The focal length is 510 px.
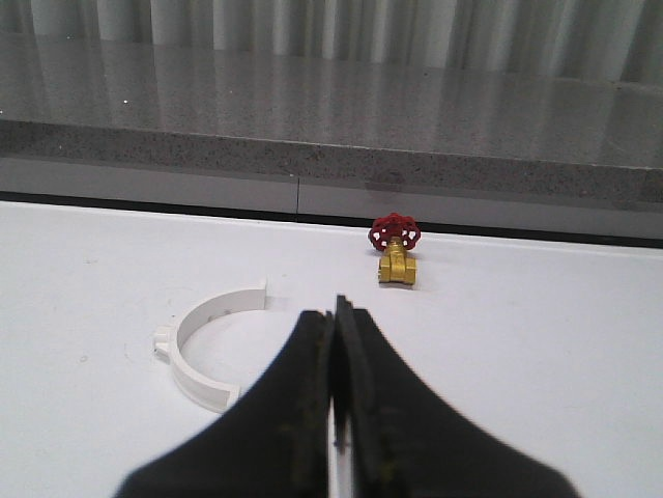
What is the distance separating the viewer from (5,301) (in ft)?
1.397

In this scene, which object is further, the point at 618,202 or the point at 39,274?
the point at 618,202

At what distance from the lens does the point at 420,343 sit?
406mm

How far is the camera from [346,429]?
0.100 metres

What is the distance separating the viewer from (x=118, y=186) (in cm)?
58.9

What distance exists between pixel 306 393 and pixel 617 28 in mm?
1172

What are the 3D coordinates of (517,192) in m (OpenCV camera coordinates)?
(0.204, -0.037, 0.563)

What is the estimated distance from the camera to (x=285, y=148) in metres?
0.550

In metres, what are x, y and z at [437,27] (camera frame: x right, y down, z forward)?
(0.209, -0.394, 1.016)

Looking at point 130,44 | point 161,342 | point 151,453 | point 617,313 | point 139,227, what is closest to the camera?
point 151,453

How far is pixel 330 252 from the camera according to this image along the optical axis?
20.89 inches

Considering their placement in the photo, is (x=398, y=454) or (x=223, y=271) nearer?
(x=398, y=454)

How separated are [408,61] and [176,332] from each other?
85.7 cm

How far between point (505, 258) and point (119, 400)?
389 mm

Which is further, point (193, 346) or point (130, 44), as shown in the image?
point (130, 44)

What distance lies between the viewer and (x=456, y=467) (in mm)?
62

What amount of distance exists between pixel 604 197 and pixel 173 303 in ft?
1.520

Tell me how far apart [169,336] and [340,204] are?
0.888 ft

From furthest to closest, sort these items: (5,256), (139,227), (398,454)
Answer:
(139,227) > (5,256) > (398,454)

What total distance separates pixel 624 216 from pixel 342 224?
316 millimetres

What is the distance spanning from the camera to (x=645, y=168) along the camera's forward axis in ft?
1.766

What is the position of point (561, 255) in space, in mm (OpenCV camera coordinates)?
(247, 32, 549)

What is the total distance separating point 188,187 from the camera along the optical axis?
585mm
